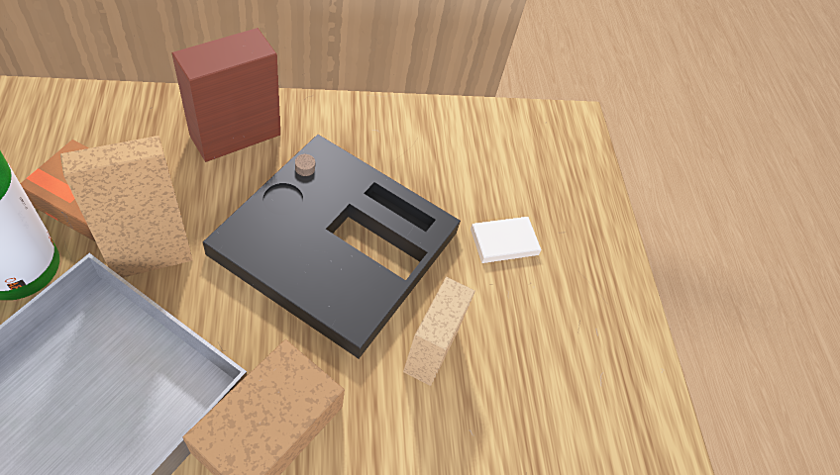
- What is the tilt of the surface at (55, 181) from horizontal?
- 0°
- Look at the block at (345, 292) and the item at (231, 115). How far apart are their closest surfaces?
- 0.035m
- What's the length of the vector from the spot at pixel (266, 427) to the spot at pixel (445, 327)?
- 0.135m
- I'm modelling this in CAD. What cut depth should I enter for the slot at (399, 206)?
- 0.014m
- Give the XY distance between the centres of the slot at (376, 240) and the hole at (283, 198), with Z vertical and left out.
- 0.087m
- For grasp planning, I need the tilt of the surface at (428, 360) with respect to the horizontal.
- 90°
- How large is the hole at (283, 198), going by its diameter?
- 0.033m
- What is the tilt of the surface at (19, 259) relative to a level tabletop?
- 90°
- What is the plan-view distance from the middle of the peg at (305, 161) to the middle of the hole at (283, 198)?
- 0.038m
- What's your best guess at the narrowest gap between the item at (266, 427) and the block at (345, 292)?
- 0.033m
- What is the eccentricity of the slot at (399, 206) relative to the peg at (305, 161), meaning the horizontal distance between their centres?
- 0.089m
